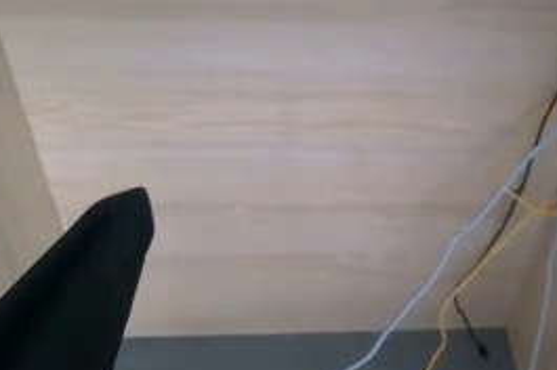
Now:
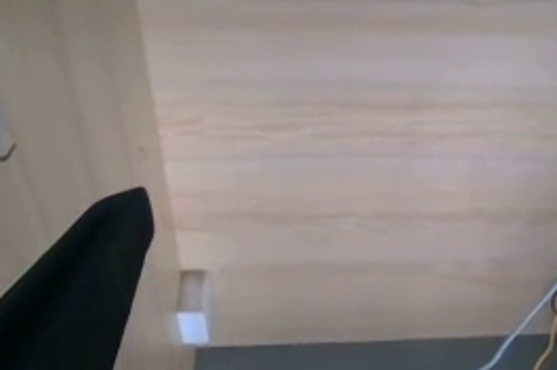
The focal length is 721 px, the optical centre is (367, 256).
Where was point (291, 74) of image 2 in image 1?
[151, 61]
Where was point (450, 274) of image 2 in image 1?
[348, 266]
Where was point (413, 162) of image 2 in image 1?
[291, 152]
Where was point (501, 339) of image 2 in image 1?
[409, 334]
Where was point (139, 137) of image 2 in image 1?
out of view
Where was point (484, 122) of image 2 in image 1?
[358, 112]
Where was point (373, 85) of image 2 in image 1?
[237, 73]
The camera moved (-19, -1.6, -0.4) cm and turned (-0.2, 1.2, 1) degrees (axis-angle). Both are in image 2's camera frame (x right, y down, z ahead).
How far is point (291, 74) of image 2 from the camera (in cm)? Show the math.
Same point in image 1: (151, 61)
Lens distortion: small
Without the rotation = (151, 61) rotated by (0.2, -1.2, -1) degrees = (131, 61)
Disparity in x = 131 - 291 = -160 px
Pixels from centre = 131 - 367 = -236 px
Depth = (focal length · move right - pixels from centre · move ahead) / disparity = (721 · (-19) - (-236) · (-0.4)) / (-160) = (-13699 - 94.4) / (-160) = -13793.4 / (-160) = 86.2 cm
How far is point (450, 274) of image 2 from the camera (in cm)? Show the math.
Same point in image 1: (348, 266)
Lens distortion: small
Without the rotation = (348, 266) rotated by (0.2, -1.2, -1) degrees = (333, 264)
Disparity in x = 333 - 450 = -117 px
Pixels from centre = 333 - 367 = -34 px
Depth = (focal length · move right - pixels from centre · move ahead) / disparity = (721 · (-19) - (-34) · (-0.4)) / (-117) = (-13699 - 13.6) / (-117) = -13712.6 / (-117) = 117.2 cm
